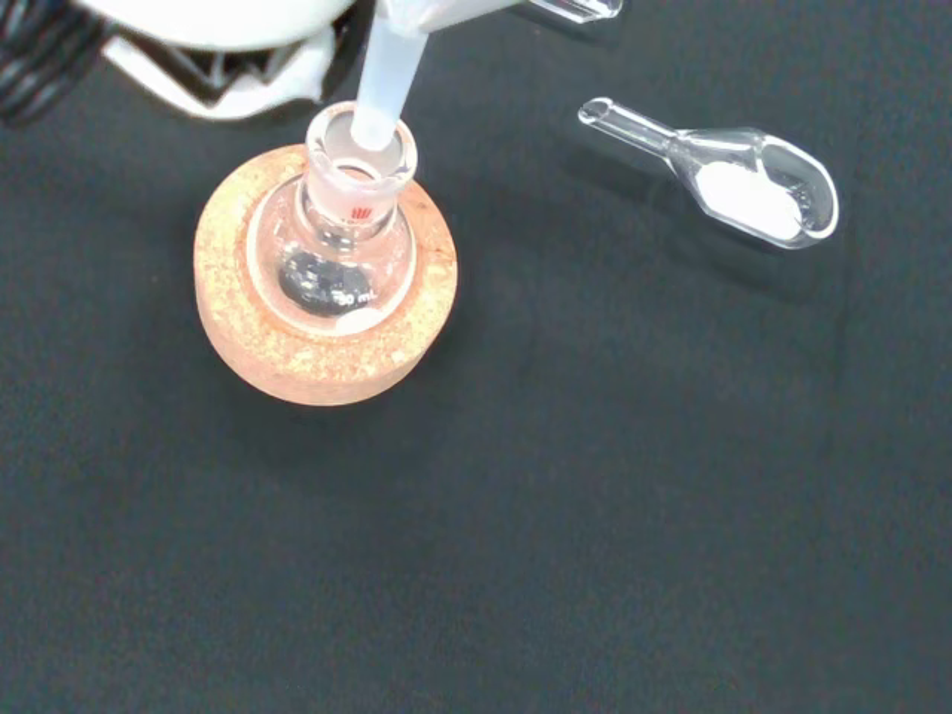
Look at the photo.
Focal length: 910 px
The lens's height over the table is 28.2 cm.
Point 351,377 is 2.7 cm above the table.
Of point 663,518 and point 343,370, point 343,370 is higher.
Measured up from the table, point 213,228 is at 2.7 cm.
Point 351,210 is 7.7 cm above the table.
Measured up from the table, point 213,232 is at 2.7 cm.
